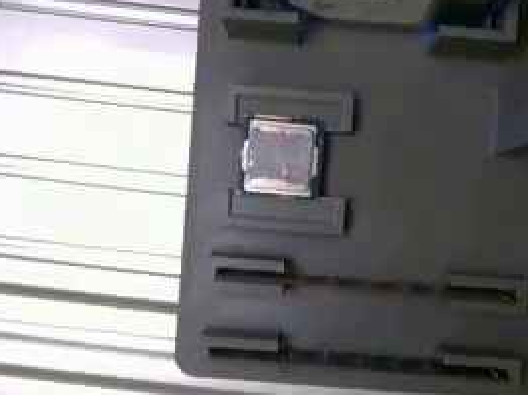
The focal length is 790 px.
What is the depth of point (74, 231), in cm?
37.6
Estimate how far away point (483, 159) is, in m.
0.369
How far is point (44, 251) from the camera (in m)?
0.378
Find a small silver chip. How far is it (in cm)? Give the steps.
Location: (278, 147)
Opposite edges: (241, 153), (318, 160)
Span in the image = sqrt((318 - 241)**2 + (160 - 153)**2) = 77 px
Actual span ~ 3.5 cm
Depth = focal length * actual span / span in the image = 790 * 3.5 / 77 = 35.9 cm
